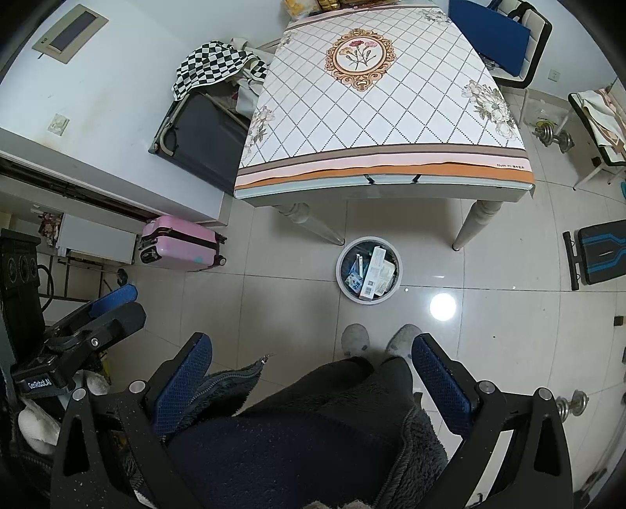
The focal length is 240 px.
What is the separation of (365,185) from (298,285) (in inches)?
33.39

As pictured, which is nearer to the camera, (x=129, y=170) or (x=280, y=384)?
(x=129, y=170)

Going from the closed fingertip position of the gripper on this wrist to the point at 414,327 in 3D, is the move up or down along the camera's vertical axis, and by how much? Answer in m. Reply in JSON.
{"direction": "down", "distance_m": 0.228}

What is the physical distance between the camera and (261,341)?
1.265 meters

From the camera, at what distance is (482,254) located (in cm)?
89.4

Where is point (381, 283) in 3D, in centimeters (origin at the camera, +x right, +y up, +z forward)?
(26.6, -6.4, 88.6)

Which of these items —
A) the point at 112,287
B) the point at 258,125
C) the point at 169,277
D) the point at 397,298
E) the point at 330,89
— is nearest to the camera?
the point at 330,89

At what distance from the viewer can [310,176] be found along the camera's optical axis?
1.561ft

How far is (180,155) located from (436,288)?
1.393m

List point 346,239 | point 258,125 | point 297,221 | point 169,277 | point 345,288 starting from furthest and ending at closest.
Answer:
point 169,277 > point 346,239 > point 345,288 > point 297,221 > point 258,125

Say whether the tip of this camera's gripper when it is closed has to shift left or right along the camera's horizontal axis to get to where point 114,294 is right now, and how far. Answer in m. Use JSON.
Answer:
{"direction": "left", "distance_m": 0.190}

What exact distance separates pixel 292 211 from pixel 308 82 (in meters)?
0.394

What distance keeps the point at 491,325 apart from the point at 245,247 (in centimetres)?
138.4

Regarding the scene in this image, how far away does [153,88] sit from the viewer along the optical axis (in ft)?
2.609

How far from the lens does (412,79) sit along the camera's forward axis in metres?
0.415

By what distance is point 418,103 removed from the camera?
1.320 ft

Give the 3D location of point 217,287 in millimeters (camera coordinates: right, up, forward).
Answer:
(-595, -137, 1450)

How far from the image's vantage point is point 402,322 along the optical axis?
1.003 metres

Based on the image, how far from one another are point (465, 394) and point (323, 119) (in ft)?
1.893

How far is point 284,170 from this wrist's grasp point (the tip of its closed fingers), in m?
0.456

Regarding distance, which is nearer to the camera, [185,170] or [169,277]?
[185,170]

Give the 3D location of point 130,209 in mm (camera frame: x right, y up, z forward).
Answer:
(-1624, 510, 1682)

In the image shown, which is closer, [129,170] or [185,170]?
[129,170]

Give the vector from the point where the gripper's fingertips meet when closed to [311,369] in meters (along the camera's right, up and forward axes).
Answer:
(0.002, -0.476, 1.003)

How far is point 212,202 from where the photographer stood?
138.5 cm

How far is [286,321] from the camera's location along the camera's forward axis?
122.5cm

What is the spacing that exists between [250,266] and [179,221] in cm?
48.4
